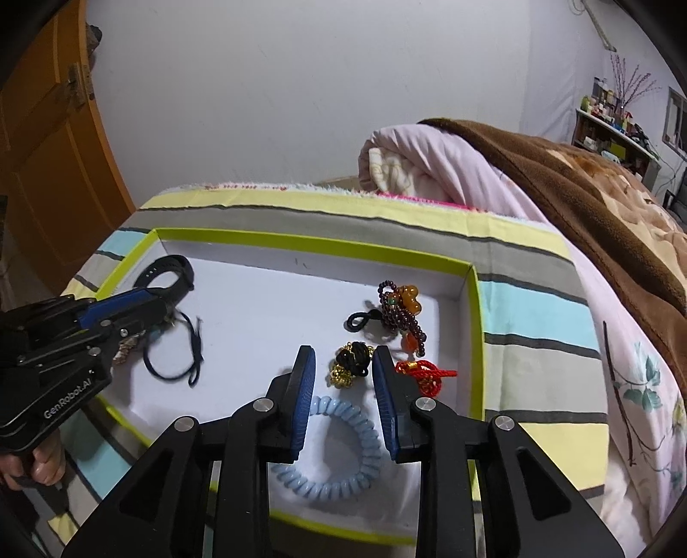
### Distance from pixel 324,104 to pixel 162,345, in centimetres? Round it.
112 cm

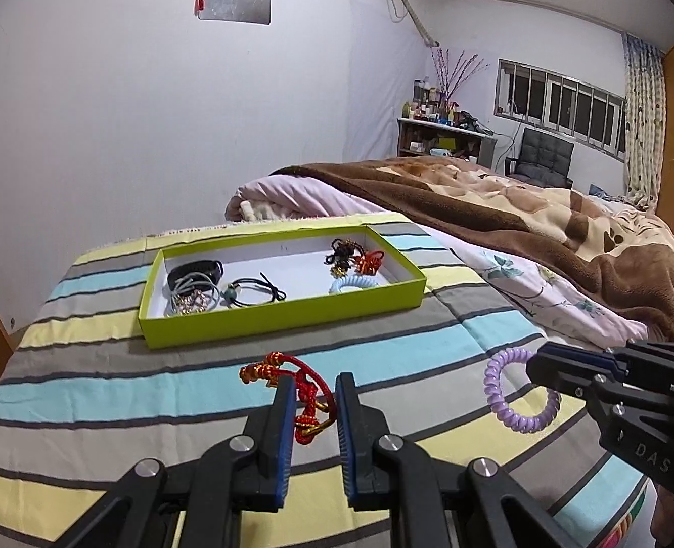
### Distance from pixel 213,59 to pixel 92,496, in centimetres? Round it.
151 cm

